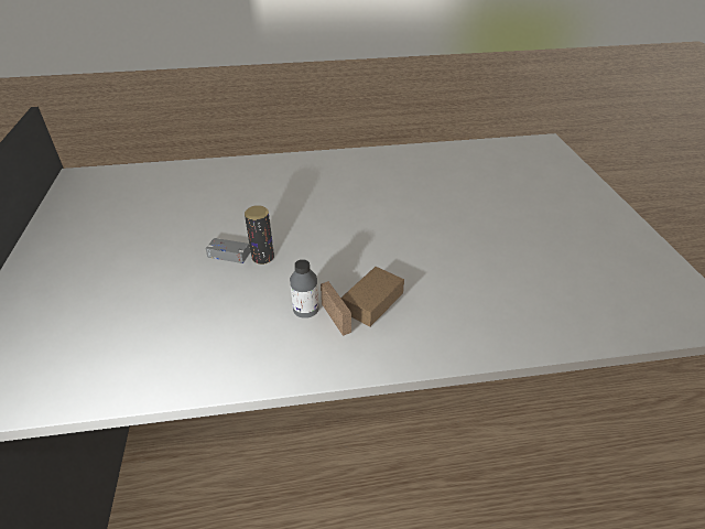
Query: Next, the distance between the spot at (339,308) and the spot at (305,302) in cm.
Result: 8
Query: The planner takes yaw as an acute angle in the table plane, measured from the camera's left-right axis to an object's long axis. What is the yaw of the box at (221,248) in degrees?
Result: 15
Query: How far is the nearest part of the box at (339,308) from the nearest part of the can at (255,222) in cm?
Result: 19
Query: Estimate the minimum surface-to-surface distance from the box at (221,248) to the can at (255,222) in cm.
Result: 1
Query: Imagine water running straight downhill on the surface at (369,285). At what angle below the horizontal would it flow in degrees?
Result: 0
